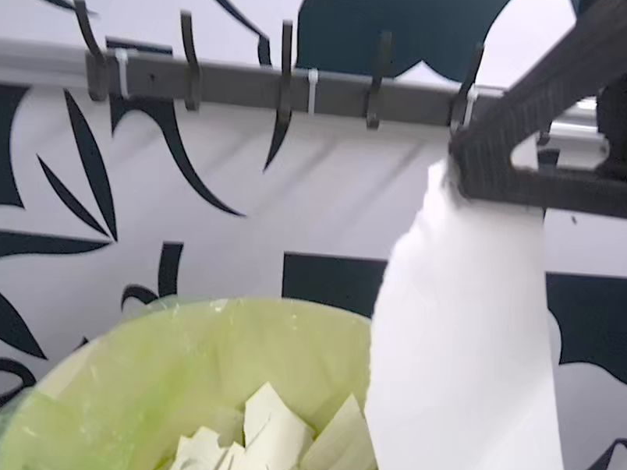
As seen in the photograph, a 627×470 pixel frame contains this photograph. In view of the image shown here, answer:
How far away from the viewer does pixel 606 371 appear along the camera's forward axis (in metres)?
0.584

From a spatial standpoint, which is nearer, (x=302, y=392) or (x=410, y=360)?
(x=410, y=360)

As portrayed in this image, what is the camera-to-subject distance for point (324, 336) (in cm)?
41.5

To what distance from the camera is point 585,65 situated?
0.131 metres

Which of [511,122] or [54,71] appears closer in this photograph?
[511,122]

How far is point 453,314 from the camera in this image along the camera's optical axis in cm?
15.0

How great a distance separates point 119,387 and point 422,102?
321 millimetres

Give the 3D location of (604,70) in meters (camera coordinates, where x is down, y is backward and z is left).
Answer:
(-0.039, -0.130, -0.074)

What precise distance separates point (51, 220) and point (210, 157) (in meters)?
0.168

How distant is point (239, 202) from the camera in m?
0.521

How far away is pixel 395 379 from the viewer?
0.484 feet

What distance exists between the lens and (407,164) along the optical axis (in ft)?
1.665

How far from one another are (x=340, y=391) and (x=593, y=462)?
42.3 centimetres

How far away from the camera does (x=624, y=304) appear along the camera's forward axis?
1.827ft

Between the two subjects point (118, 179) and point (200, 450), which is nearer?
point (200, 450)

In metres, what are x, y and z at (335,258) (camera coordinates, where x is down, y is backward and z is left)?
(0.023, -0.540, -0.025)

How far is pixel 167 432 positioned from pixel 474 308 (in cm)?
30.7

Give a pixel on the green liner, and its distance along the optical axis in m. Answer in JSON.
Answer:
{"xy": [37, 454], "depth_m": 0.280}
